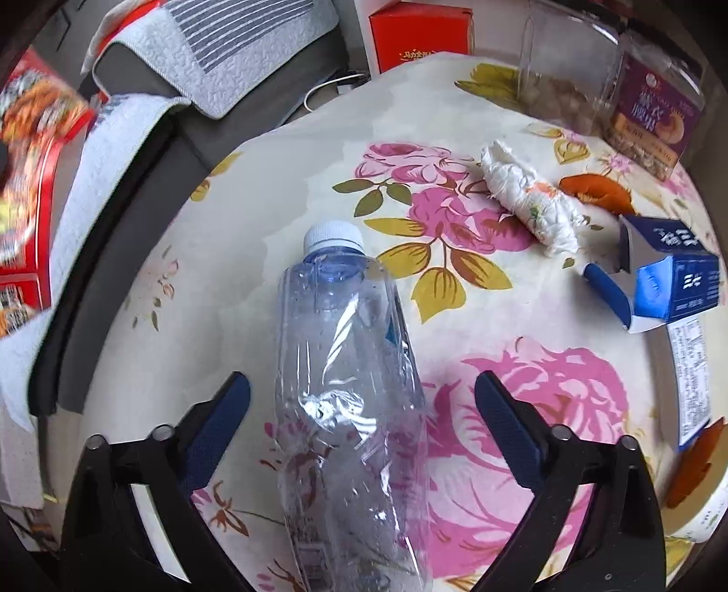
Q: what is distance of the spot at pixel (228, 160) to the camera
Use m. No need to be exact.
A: 0.25 metres
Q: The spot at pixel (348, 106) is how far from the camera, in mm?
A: 276 millimetres
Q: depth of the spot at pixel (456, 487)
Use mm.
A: 109 millimetres
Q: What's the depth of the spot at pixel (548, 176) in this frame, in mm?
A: 173 millimetres
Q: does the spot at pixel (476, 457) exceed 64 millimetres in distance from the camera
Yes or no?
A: yes
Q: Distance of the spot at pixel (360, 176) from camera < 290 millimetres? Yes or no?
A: yes
